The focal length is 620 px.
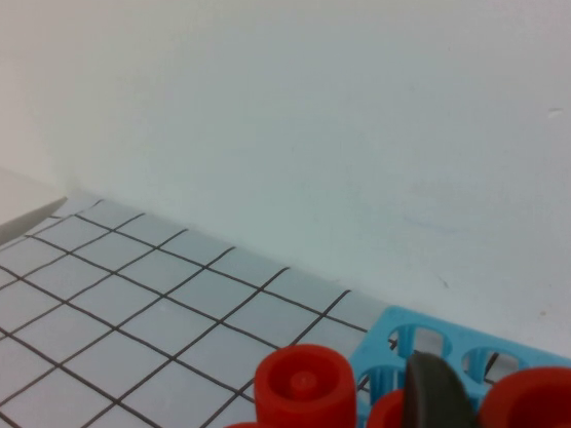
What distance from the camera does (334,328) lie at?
361 mm

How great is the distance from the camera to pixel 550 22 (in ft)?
0.890

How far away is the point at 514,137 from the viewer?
0.300m

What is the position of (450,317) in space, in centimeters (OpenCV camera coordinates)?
(9.5, 6.0, 36.0)

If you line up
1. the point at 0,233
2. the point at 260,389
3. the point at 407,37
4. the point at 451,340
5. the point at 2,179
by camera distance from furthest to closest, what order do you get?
1. the point at 2,179
2. the point at 0,233
3. the point at 407,37
4. the point at 451,340
5. the point at 260,389

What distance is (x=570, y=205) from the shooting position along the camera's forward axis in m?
0.297

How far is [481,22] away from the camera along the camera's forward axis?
0.287 meters

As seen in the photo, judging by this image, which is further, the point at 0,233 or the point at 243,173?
the point at 0,233

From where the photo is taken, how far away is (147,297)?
0.395 m

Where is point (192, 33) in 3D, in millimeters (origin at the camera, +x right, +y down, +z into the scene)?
(-58, -112, 387)

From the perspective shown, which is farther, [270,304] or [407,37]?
[270,304]

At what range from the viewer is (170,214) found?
476 millimetres

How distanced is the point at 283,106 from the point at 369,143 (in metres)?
0.058

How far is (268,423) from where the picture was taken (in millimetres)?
176

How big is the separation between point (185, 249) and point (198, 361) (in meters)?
0.122

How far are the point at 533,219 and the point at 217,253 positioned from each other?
0.216m

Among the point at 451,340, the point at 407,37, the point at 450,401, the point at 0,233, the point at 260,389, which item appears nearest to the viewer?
the point at 450,401

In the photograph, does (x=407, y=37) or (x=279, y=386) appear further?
(x=407, y=37)

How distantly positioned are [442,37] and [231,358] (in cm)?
19.9

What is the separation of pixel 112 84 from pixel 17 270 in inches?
5.85

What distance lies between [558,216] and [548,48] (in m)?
0.079

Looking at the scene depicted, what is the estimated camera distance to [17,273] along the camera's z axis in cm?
42.5

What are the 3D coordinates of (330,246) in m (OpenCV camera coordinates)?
(0.028, 0.021, 0.393)
